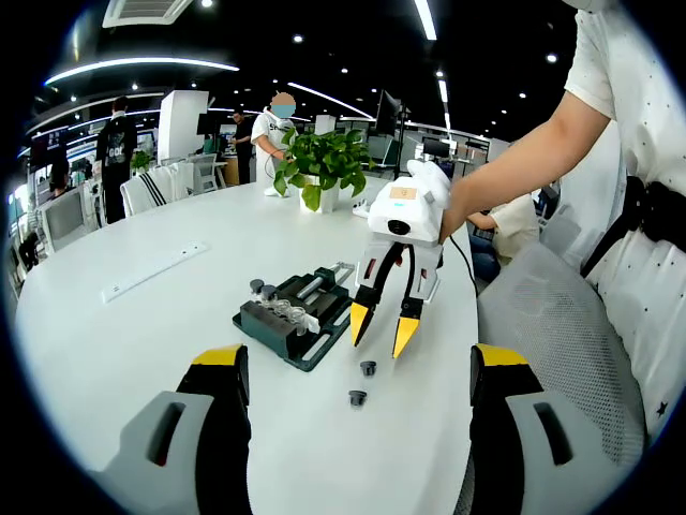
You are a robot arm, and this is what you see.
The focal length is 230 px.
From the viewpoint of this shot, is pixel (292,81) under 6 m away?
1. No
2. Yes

2

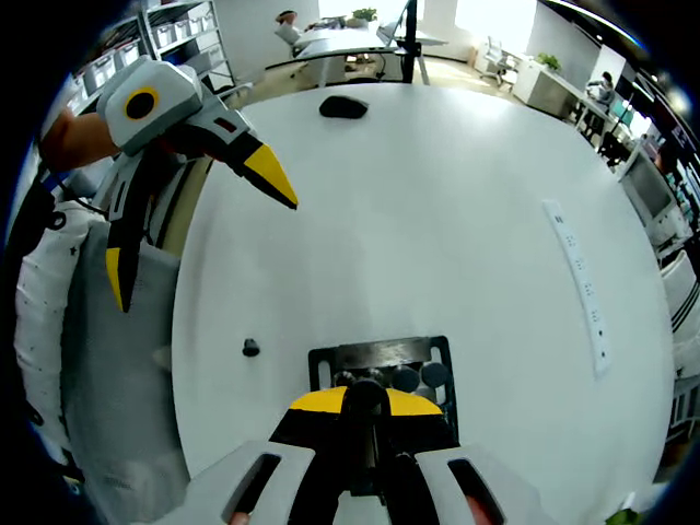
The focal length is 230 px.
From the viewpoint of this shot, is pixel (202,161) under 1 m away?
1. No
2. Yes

1

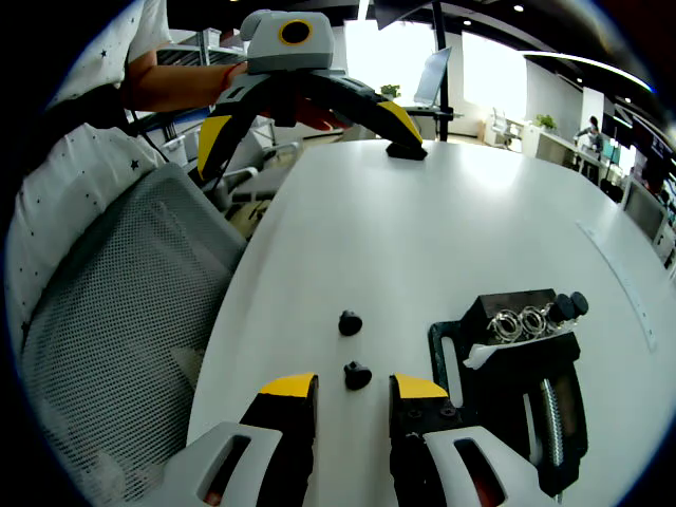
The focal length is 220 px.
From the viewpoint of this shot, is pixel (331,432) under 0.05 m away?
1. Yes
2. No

2

